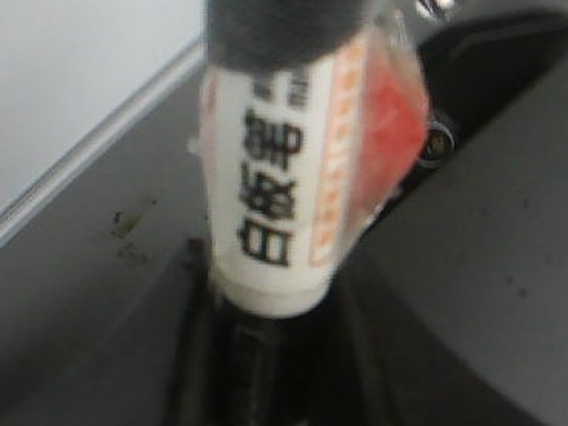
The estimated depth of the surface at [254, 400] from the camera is 11 cm.
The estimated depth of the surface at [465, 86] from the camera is 93 cm.
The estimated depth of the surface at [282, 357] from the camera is 10 cm.
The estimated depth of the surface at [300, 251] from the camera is 9 cm.
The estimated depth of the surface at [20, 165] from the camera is 32 cm.
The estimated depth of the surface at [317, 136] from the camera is 8 cm.
